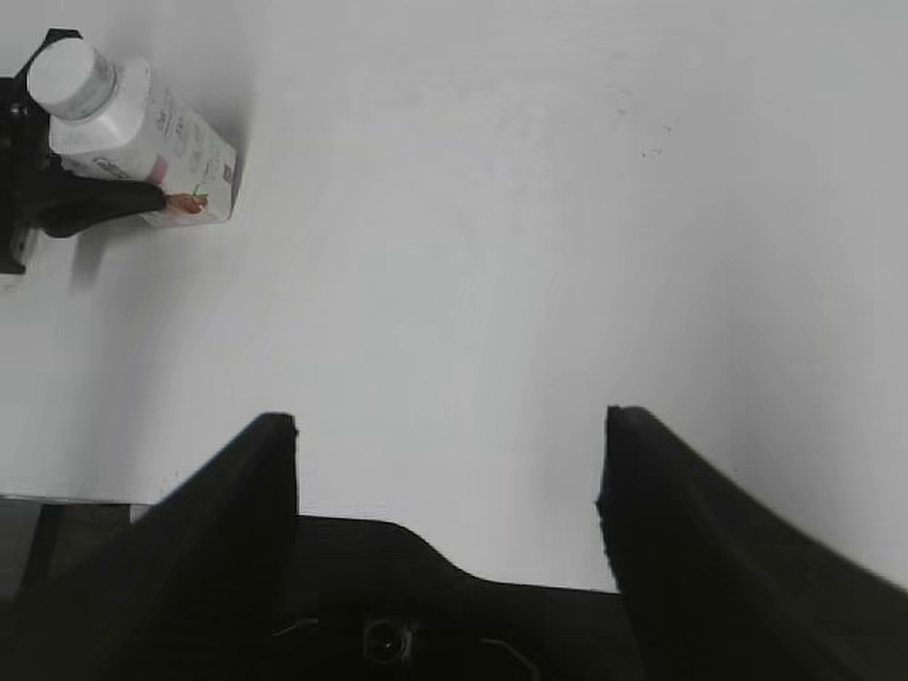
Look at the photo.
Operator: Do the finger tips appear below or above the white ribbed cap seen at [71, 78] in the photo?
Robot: Below.
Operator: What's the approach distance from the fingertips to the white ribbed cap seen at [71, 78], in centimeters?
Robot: Roughly 26.5 centimeters.
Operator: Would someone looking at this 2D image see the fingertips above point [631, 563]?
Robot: Yes.
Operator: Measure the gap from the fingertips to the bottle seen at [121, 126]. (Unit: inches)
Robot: Roughly 12.5 inches.
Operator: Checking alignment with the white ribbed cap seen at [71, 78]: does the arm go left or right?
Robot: Left.
